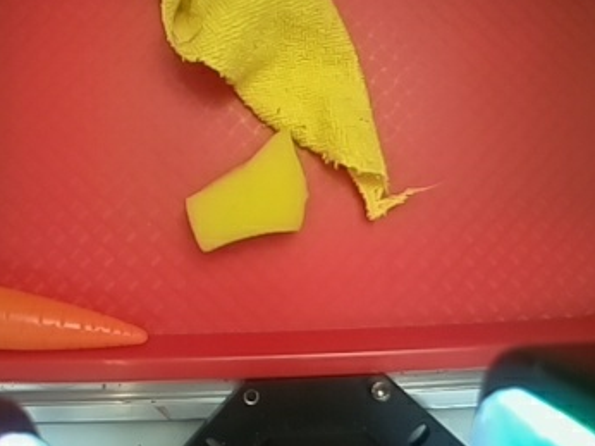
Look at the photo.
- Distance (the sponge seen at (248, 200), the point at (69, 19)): 12.4 cm
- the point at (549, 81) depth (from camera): 27.7 cm
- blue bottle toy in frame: No
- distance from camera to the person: Not in view
